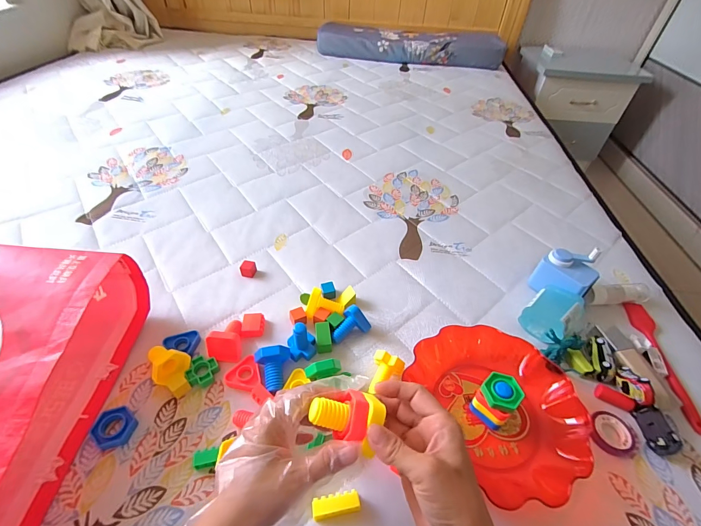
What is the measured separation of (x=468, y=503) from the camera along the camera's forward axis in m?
0.234

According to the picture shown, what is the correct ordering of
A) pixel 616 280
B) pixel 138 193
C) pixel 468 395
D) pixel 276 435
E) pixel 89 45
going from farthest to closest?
pixel 89 45, pixel 138 193, pixel 616 280, pixel 468 395, pixel 276 435

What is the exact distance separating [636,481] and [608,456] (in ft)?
0.100

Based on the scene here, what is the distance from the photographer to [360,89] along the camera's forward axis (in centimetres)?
114.9

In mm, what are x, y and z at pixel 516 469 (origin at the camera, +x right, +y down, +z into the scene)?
(184, 229, 376)

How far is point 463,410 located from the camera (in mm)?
428

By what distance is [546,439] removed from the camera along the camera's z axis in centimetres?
40.1

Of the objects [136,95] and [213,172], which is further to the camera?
[136,95]

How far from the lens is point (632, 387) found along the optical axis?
0.425m

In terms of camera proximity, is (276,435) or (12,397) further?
(12,397)

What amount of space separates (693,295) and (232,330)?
61.84 inches

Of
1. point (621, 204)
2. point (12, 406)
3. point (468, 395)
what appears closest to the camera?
point (12, 406)

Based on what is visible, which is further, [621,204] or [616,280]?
[621,204]

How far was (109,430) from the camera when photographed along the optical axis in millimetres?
389

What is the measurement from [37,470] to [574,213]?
935 millimetres

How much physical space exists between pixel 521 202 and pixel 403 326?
44.0 cm

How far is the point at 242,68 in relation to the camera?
3.934ft

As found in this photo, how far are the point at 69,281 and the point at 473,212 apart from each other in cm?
67.8

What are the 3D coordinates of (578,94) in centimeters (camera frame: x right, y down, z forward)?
(86.7, -64.2, 129.0)

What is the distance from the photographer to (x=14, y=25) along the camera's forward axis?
1.013m

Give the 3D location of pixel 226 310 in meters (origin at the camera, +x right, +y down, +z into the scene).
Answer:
(-0.190, 0.073, 0.522)

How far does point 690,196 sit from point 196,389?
1696 mm

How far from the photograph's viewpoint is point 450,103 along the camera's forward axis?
1093mm
